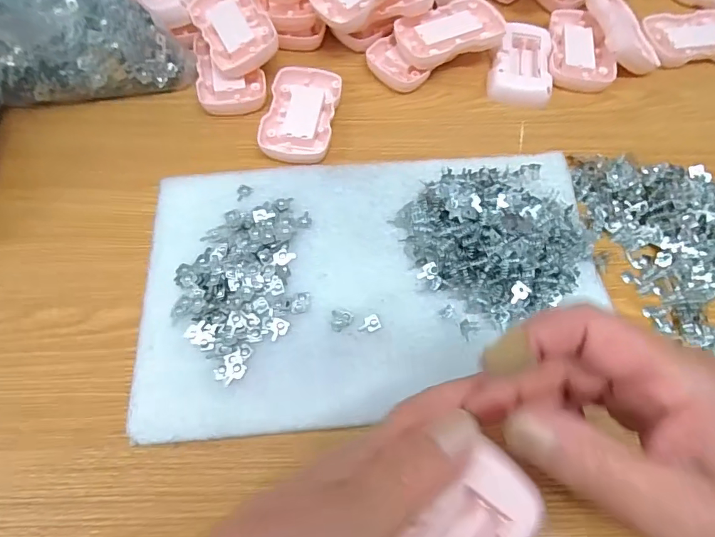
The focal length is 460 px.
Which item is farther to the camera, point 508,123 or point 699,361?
point 508,123

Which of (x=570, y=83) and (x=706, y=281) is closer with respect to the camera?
(x=706, y=281)

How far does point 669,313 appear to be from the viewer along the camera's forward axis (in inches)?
12.42

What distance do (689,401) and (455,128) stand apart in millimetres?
286

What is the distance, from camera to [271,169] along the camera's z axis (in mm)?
353

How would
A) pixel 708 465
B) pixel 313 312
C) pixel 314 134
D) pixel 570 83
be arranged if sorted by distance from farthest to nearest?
pixel 570 83 > pixel 314 134 > pixel 313 312 > pixel 708 465

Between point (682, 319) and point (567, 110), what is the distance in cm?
19.3

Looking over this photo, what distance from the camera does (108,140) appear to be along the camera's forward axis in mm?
375

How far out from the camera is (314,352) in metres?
0.29

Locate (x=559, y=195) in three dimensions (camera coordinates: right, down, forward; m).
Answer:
(0.150, -0.054, 0.344)

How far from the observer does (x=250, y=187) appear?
0.34m

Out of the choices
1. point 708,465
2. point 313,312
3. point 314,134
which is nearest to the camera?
point 708,465

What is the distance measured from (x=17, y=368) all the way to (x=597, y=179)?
42.4cm

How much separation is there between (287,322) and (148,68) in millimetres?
240

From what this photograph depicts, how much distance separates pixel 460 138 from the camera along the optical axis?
38.6 centimetres

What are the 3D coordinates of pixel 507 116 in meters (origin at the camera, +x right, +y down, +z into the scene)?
(0.128, -0.130, 0.396)

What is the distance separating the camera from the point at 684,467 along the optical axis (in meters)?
0.16

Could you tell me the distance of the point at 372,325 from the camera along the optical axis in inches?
11.63

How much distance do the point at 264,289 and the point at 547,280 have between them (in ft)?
0.60

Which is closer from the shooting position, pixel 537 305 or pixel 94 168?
pixel 537 305

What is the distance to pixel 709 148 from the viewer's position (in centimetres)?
39.9

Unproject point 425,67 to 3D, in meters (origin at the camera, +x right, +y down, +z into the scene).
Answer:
(0.057, -0.168, 0.389)

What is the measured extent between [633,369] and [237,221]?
0.25 meters
